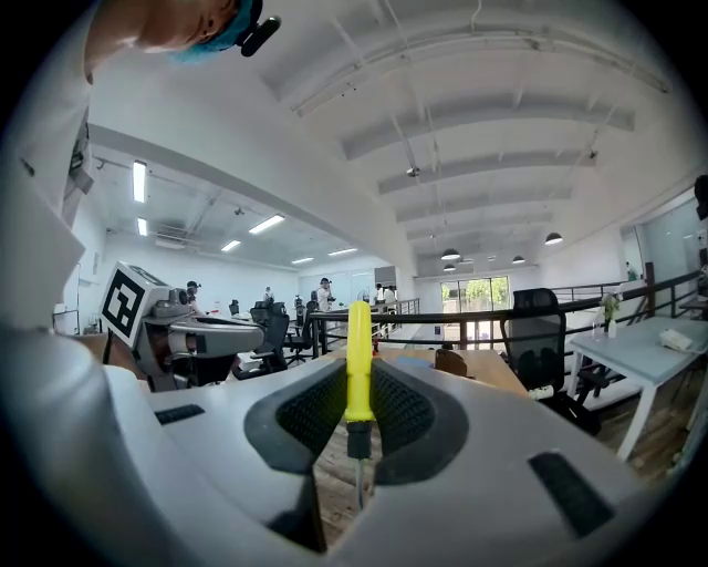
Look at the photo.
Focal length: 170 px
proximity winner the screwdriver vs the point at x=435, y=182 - the screwdriver
